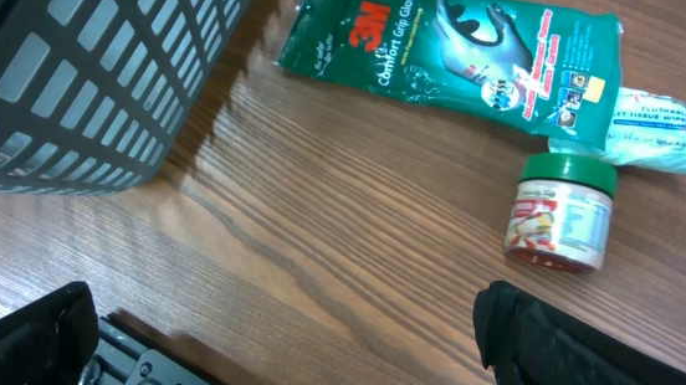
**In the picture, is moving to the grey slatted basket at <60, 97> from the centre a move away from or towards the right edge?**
away from

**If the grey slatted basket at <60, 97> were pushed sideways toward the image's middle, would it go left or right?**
right

